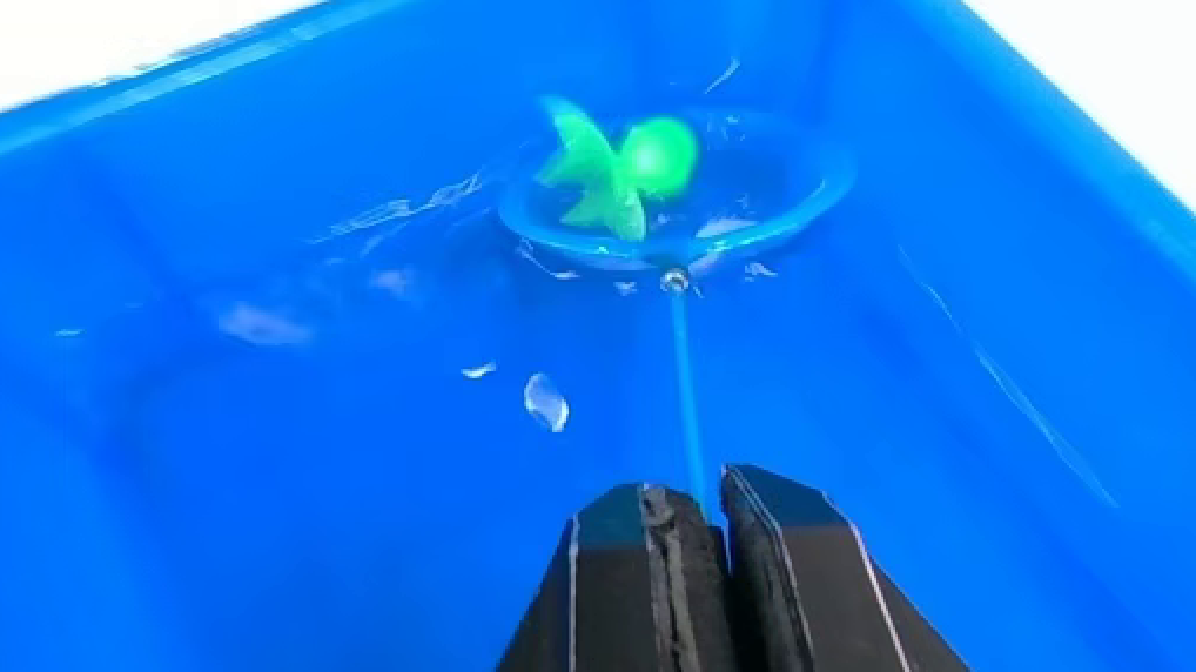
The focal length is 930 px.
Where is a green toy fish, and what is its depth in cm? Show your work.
Pixel: (656, 158)
Endpoints: (552, 162), (686, 185)
Size in the image = √((686 − 552)² + (185 − 162)²) = 136 px
Real size ≈ 3.0 cm
Depth = focal length × real size / size in the image = 930 × 3.0 / 136 = 20.5 cm
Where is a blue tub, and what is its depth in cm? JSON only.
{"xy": [139, 539], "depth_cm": 17.6}
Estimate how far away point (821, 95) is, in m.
0.190
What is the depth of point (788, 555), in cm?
7.0
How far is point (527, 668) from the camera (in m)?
0.064
